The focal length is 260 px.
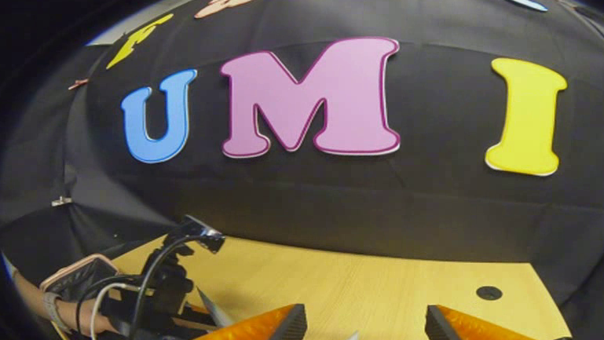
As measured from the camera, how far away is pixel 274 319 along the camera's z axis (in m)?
0.113

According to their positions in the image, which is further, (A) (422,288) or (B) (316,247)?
(B) (316,247)

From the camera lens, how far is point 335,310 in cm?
38.6

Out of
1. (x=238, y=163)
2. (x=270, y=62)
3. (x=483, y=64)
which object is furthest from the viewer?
(x=238, y=163)

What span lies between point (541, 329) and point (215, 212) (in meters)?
0.843

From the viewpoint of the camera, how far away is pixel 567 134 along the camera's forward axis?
0.950 ft

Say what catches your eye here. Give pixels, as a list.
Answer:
- pink-rimmed suitcase [81, 272]

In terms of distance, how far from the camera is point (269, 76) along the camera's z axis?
1.624ft

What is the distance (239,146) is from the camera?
1.876 feet

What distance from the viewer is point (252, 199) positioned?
0.617 metres

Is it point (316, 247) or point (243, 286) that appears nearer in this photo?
point (243, 286)

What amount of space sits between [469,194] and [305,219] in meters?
0.379

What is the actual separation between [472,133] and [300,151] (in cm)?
34.8

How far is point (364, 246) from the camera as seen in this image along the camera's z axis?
1.812 ft

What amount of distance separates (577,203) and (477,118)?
0.359m

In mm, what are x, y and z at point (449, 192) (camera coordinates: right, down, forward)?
(296, 44, 437)

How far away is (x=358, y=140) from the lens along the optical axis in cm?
47.3

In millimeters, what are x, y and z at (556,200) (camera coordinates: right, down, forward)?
(551, 43, 330)
